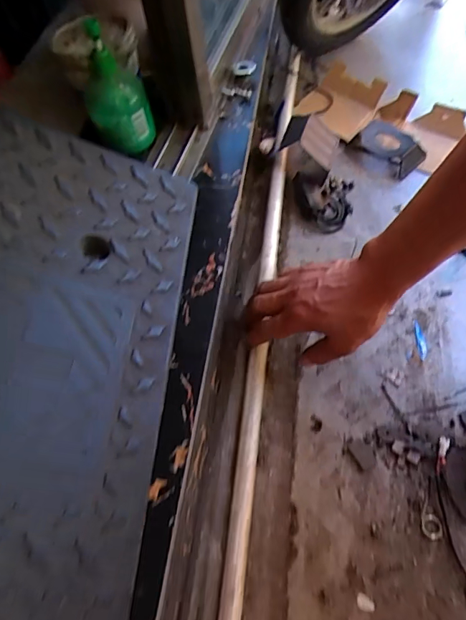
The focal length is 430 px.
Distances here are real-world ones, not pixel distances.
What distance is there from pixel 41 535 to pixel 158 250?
30.7 centimetres

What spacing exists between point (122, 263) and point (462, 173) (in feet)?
1.10

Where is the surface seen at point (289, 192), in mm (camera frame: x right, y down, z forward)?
(87, -183, 670)

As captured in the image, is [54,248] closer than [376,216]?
Yes

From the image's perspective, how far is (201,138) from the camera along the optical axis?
65.9 centimetres

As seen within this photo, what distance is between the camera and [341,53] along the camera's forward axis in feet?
2.98

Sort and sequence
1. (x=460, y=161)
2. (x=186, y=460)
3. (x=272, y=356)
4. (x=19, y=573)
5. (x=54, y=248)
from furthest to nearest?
(x=272, y=356) → (x=54, y=248) → (x=186, y=460) → (x=460, y=161) → (x=19, y=573)

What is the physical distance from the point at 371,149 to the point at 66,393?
0.60m

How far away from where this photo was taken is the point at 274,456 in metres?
0.47

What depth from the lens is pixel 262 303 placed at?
0.49 metres

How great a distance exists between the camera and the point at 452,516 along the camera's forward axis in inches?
16.86

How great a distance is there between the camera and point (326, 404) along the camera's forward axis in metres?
0.50

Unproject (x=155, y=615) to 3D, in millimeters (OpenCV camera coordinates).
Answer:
(-61, 241, 341)

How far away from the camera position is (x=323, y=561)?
418 millimetres

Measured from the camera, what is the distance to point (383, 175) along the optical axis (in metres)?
0.69

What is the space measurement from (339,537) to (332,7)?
87.8 cm

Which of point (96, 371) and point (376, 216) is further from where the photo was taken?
point (376, 216)

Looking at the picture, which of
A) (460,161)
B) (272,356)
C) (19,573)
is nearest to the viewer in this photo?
(19,573)

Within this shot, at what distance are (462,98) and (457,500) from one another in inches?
26.39

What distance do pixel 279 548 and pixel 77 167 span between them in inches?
18.49

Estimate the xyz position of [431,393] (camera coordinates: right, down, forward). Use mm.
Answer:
(227, 96, 495)

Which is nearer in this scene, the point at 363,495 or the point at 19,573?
the point at 19,573

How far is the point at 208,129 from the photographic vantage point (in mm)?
653
